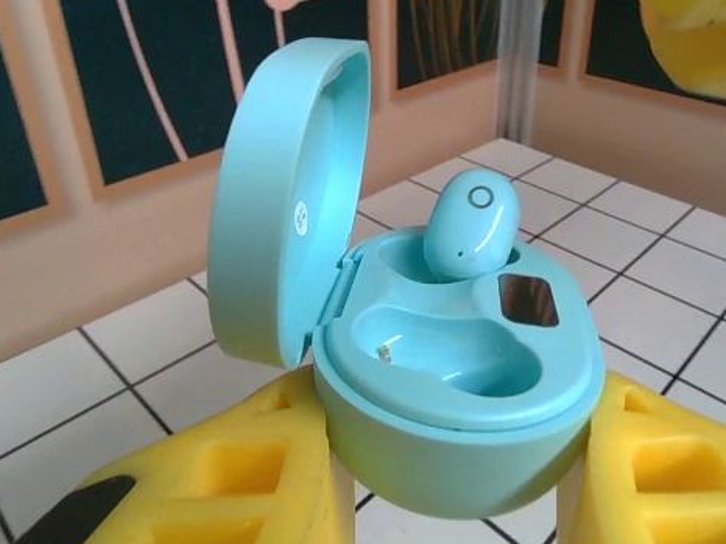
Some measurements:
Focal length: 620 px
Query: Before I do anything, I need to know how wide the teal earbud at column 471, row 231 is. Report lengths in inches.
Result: 0.6in
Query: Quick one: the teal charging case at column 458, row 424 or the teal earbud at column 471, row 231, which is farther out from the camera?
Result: the teal earbud
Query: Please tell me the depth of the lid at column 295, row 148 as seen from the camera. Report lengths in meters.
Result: 0.063m
